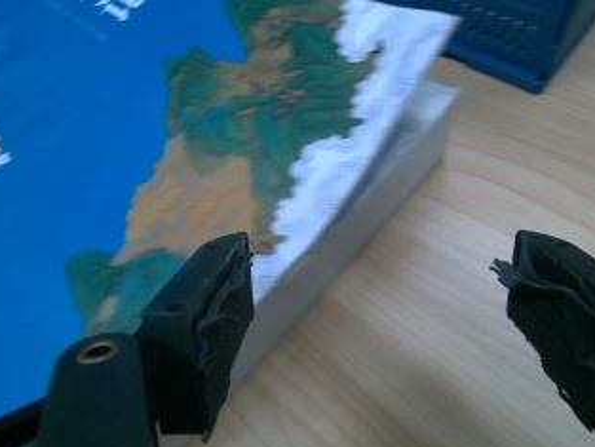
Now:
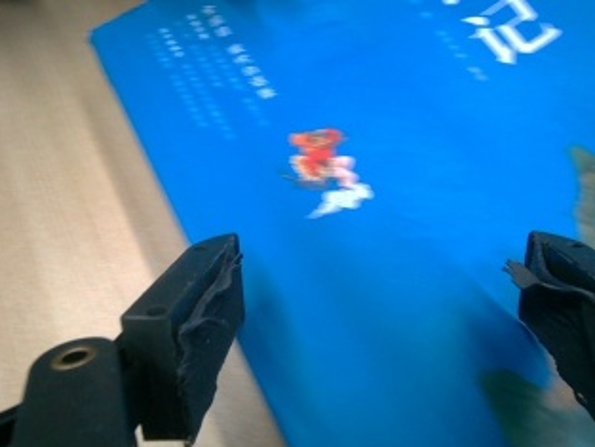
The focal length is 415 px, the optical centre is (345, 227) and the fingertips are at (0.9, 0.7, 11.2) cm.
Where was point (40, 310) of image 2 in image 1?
out of view
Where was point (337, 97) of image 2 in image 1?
out of view
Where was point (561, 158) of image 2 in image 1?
[156, 73]
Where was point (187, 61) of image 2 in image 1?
out of view
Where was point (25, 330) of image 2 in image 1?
out of view
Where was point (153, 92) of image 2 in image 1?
out of view
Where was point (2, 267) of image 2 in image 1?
out of view
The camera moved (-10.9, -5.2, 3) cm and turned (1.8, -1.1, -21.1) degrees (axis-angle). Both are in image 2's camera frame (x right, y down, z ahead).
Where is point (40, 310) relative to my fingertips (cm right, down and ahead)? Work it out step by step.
In image 1: out of view, so can't triangulate
Depth by eye ≈ 12.9 cm
Right of the camera = (x − centre x) × depth ÷ focal length = (40 − 345) × 12.9 ÷ 415 = -9.5 cm
Down from the camera = (y − centre y) × depth ÷ focal length = (310 − 227) × 12.9 ÷ 415 = 2.6 cm
From the fingertips = (right, down, depth) − fingertips = (-9.5, 2.6, 12.9) − (0.9, 0.7, 11.2) = (-10.4, 1.9, 1.7) cm
Is that point where the fingertips would close? no
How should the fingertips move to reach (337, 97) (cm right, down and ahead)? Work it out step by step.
In image 1: out of view, so can't triangulate
Depth by eye ≈ 14.2 cm
Right of the camera = (x − centre x) × depth ÷ focal length = (337 − 345) × 14.2 ÷ 415 = -0.3 cm
Down from the camera = (y − centre y) × depth ÷ focal length = (97 − 227) × 14.2 ÷ 415 = -4.4 cm
From the fingertips = (right, down, depth) − fingertips = (-0.3, -4.4, 14.2) − (0.9, 0.7, 11.2) = (-1.2, -5.1, 3.0) cm
Is that point where the fingertips would close? no
